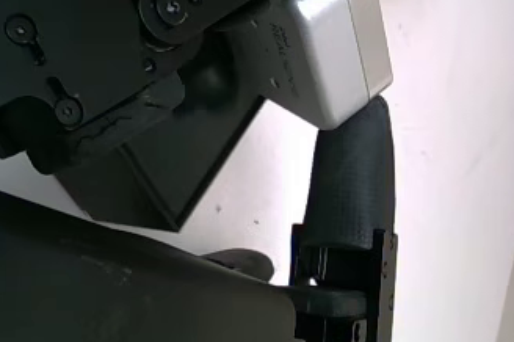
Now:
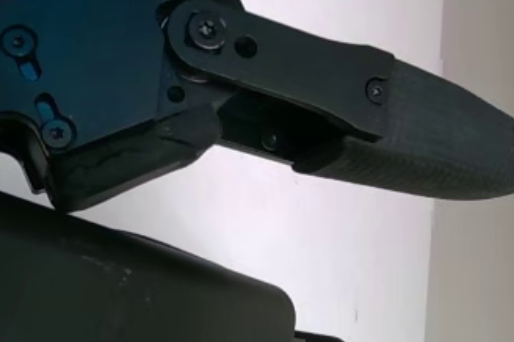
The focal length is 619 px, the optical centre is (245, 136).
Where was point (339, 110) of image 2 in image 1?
moved
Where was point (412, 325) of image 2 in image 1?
out of view
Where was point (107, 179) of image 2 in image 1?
on the gripper
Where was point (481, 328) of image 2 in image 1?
out of view
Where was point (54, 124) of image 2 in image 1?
on the gripper
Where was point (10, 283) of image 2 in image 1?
on the gripper
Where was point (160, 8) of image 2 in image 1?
on the gripper
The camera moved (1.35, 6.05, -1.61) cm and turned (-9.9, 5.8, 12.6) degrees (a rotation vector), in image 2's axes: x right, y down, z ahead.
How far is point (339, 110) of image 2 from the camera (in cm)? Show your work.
Match in image 1: it moved, so can't triangulate
Depth ≈ 9.2 cm
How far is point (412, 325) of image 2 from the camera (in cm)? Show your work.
Match in image 1: out of view, so can't triangulate
Depth ≈ 57.7 cm
